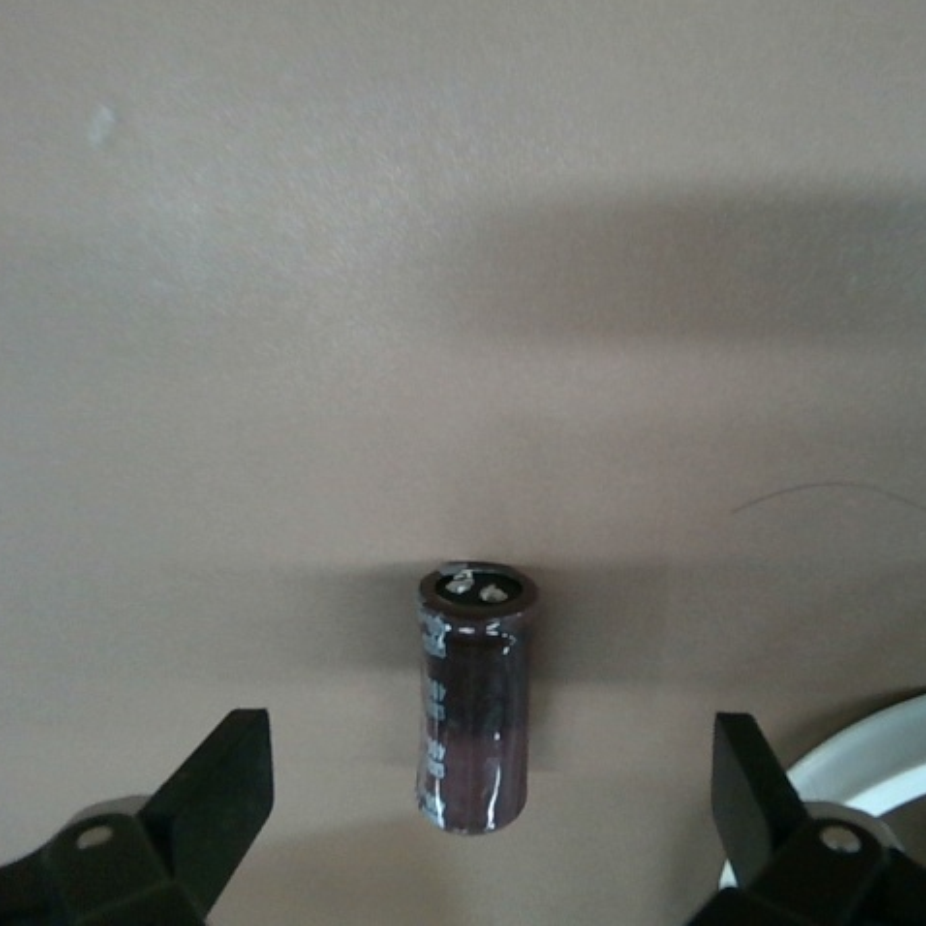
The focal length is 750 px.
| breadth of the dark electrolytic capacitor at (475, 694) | 2.5 cm. |
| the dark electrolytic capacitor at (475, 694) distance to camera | 17.6 cm. |
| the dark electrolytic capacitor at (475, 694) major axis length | 6.7 cm. |
